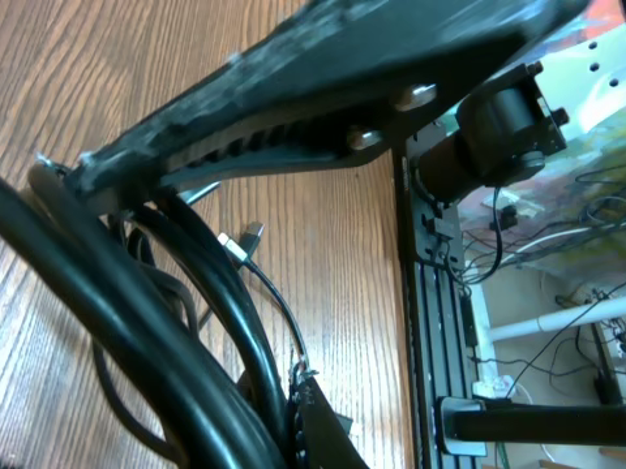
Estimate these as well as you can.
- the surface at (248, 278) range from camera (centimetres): 35
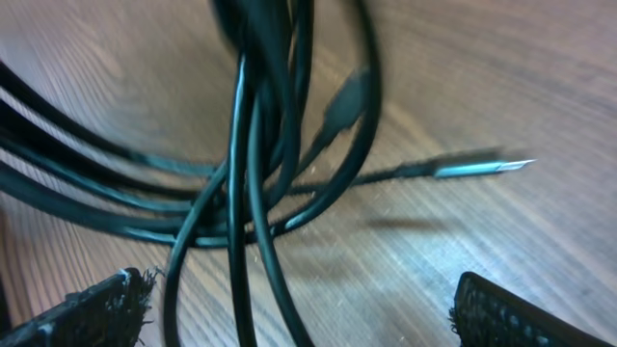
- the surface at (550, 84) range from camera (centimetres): 22
